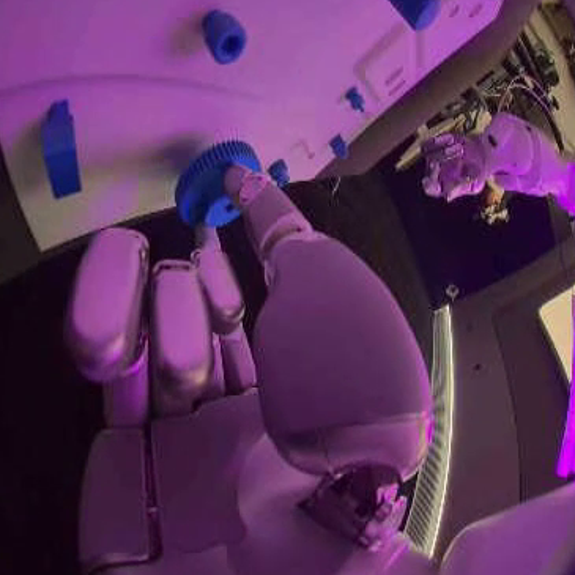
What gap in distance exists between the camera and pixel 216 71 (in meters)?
0.07

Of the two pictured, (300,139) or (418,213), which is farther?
(418,213)

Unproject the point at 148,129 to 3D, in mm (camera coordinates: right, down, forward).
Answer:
(-69, -64, 79)

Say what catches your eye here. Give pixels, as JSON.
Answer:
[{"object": "gear", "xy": [213, 180]}]

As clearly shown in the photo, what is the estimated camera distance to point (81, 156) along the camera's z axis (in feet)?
0.19

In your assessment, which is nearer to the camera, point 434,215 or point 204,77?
point 204,77

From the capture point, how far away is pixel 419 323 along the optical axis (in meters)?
1.83

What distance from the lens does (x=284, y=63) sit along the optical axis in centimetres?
9.4

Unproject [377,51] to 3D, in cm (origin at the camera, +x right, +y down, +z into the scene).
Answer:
(7.9, -14.9, 12.1)

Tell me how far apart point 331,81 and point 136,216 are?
0.18 m

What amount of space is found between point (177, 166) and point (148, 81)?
7.0 centimetres

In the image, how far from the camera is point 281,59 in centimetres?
8.9

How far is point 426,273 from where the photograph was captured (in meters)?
2.41

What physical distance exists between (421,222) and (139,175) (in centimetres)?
278.3

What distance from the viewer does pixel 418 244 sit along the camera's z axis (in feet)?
7.67

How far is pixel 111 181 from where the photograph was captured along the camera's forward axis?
0.09 m

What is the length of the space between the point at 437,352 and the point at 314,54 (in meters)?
2.56

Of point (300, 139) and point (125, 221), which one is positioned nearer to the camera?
point (125, 221)
